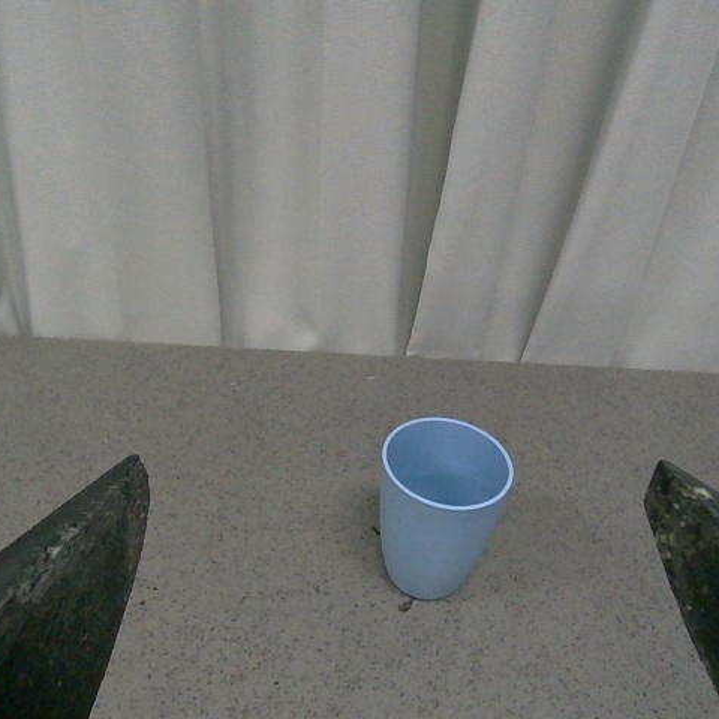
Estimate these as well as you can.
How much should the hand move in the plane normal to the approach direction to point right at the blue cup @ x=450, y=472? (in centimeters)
6.7 right, then 19.9 down

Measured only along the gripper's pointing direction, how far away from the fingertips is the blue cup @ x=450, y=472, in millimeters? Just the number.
240

